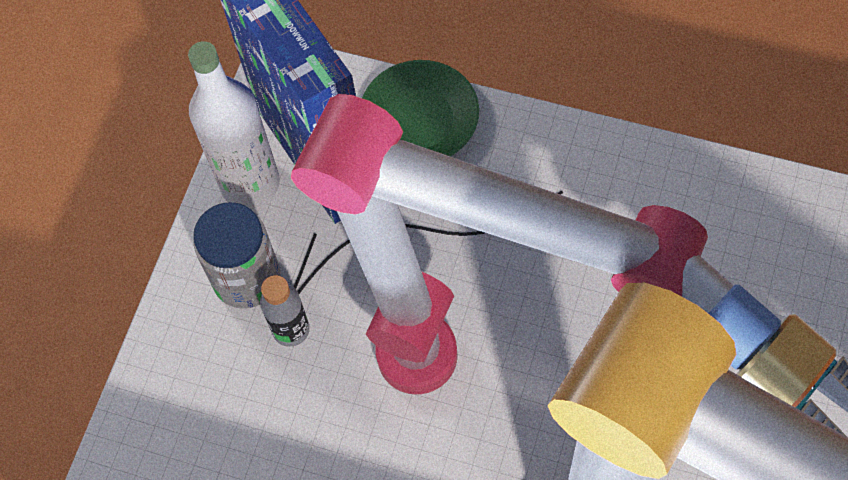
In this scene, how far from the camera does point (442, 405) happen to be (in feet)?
5.433

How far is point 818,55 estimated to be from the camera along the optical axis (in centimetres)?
252.5

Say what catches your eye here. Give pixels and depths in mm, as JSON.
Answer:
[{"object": "bottle", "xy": [231, 132], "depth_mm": 1603}, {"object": "plate", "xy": [428, 104], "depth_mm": 1816}]

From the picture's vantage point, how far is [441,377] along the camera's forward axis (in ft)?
5.370

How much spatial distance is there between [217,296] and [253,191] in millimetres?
134

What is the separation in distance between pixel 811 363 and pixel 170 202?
1396 mm

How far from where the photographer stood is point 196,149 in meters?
2.516

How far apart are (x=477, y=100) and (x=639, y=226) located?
478 millimetres

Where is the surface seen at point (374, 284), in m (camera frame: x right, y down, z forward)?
(-0.049, 0.044, 1.434)

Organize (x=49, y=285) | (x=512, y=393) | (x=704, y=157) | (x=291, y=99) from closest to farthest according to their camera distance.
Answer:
(x=291, y=99)
(x=512, y=393)
(x=704, y=157)
(x=49, y=285)

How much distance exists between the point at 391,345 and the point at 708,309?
14.22 inches

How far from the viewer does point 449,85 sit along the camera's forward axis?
1817 mm

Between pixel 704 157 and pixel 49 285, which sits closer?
pixel 704 157

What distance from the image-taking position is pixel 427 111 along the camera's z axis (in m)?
1.812

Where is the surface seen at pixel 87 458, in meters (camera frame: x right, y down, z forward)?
(-0.387, 0.251, 1.653)

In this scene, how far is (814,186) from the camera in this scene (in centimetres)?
174.4

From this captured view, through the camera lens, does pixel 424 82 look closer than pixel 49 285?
Yes

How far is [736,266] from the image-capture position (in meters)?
1.707
